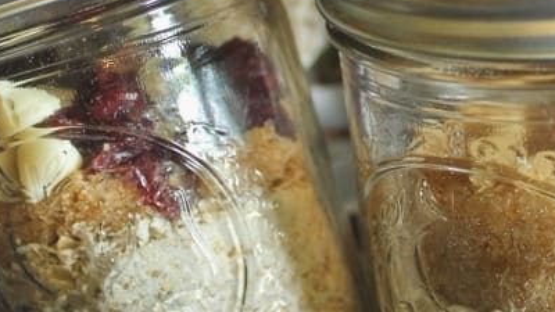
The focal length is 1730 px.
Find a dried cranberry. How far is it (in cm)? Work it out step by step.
Position in the image: (255, 83)
Edges: (229, 39), (285, 136)
Size in pixels = √((285 − 229)² + (136 − 39)²) = 112 px
True size ≈ 1.9 cm
Depth = focal length × true size / size in pixels = 1730 × 1.9 / 112 = 29.3 cm
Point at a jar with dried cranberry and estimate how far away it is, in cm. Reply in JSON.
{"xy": [124, 131], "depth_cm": 28.0}
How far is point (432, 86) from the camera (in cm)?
26.9
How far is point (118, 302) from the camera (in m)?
0.28
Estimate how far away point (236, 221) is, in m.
0.29
